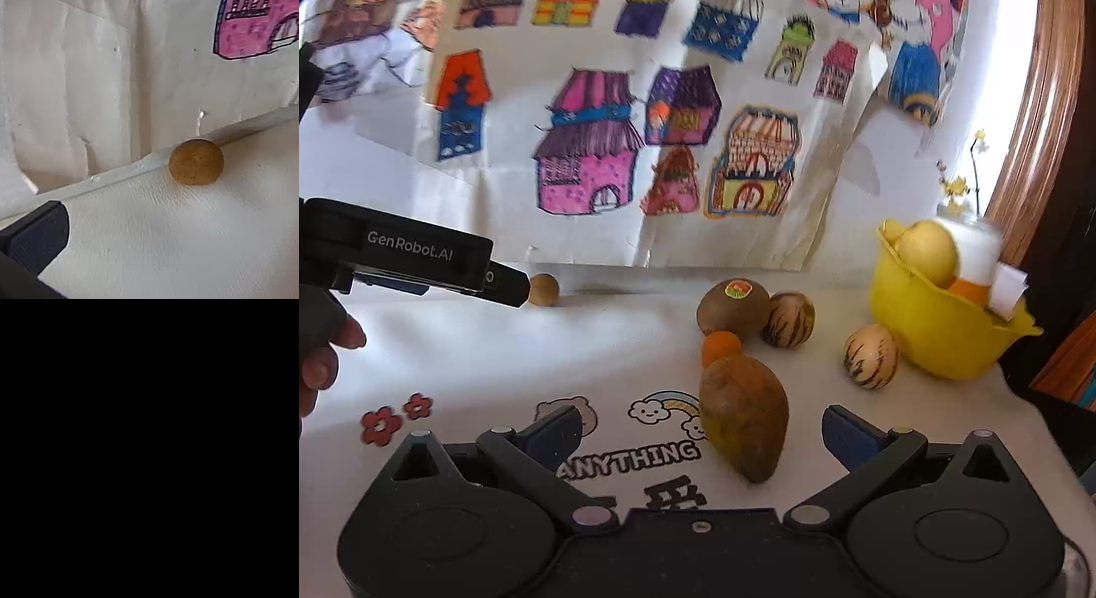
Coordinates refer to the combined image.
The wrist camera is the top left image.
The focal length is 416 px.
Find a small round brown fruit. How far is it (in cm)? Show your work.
Location: (196, 162)
Edges: (167, 164), (224, 160)
Size in pixels = √((224 - 167)² + (164 - 160)²) = 57 px
Actual size ≈ 3.1 cm
Distance from the camera = focal length × actual size / size in pixels = 416 × 3.1 / 57 = 22.6 cm
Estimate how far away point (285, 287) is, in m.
0.20
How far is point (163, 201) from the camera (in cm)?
22.1
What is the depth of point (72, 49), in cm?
14.2
